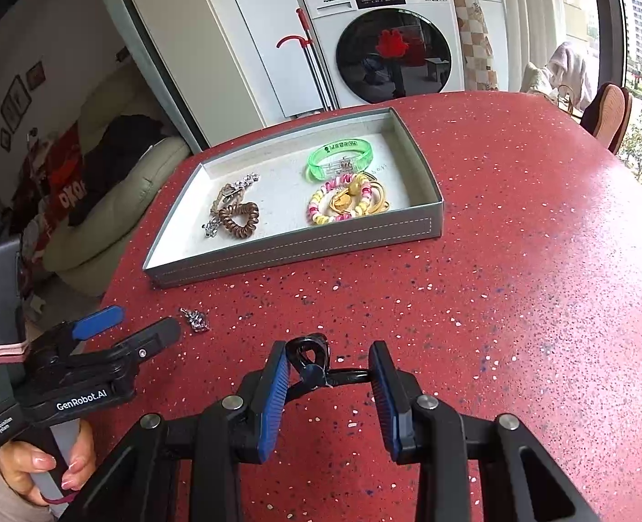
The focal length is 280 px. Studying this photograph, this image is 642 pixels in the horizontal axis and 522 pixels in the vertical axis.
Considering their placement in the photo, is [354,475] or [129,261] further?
[129,261]

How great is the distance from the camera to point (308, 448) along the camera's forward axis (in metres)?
0.142

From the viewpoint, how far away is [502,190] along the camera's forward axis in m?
0.225

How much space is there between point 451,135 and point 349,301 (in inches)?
10.43

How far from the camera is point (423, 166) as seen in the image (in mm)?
230

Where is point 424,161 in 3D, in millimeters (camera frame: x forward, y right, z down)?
(227, 91, -90)

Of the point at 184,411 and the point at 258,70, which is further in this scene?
the point at 258,70

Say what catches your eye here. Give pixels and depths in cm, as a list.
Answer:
- black hair clip (311, 365): 11.0 cm

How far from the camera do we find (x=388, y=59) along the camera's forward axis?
943 millimetres

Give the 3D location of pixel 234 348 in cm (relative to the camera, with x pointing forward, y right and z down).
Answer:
(20.4, -6.8, 6.7)

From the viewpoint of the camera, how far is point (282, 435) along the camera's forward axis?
0.151m

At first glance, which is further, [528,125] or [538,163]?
[528,125]

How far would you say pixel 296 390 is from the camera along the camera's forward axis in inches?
4.43

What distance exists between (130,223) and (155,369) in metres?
0.893

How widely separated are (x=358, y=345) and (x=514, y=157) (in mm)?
277

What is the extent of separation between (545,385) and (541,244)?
0.383ft

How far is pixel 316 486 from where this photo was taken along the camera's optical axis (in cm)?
12.5

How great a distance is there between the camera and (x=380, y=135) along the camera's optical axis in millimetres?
339
